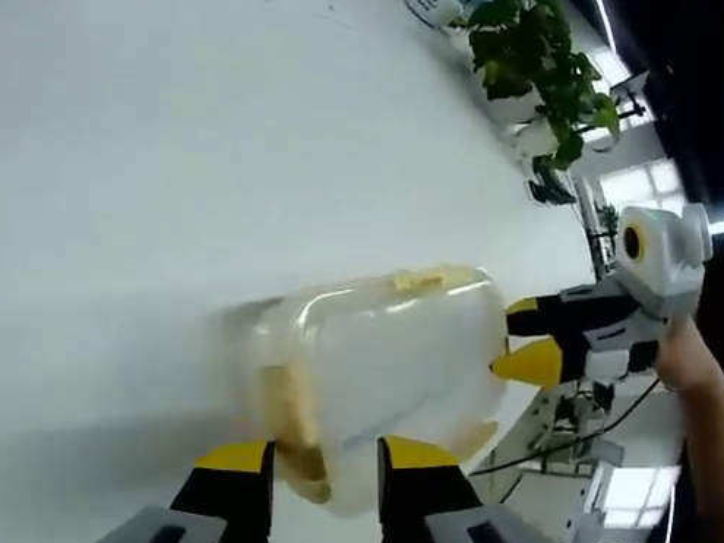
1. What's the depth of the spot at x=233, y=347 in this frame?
~15.5 cm.
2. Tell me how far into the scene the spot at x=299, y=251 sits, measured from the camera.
~19.5 cm.
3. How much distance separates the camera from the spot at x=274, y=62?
~21.4 cm.
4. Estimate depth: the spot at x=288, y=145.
~20.6 cm.
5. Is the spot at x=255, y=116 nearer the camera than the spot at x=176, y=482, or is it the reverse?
The spot at x=176, y=482.
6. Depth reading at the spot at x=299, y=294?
~18.8 cm.
